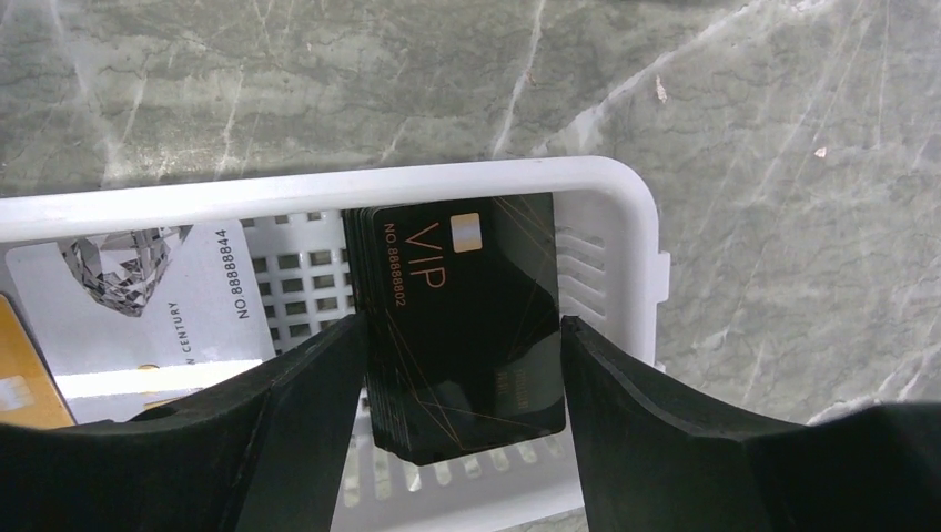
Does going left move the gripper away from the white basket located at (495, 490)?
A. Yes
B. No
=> A.
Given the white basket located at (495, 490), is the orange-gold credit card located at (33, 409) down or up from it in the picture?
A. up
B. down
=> A.
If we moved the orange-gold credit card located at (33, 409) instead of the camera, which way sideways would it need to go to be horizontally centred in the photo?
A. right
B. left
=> A.
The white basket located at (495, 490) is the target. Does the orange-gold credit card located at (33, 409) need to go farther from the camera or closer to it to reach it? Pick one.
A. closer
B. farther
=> B.
